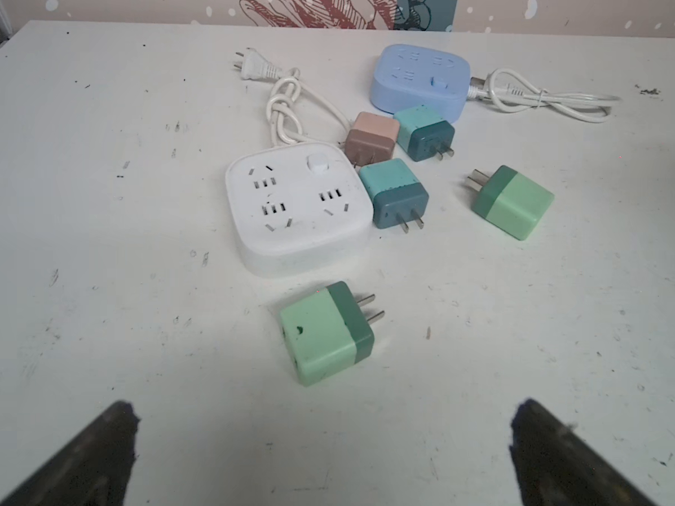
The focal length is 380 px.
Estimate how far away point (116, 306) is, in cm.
24.5
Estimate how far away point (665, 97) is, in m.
0.45
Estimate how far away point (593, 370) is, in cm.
23.2
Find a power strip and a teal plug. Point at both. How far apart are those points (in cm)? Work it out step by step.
Power strip: pixel (295, 192), depth: about 27.5 cm
Teal plug: pixel (397, 192), depth: about 28.6 cm
Difference in the image plane: about 7.6 cm
Depth difference = 28.6 - 27.5 = 1.1 cm
Total distance = sqrt(difference in the image plane^2 + depth difference^2) = sqrt(7.6^2 + 1.1^2) = 7.7 cm
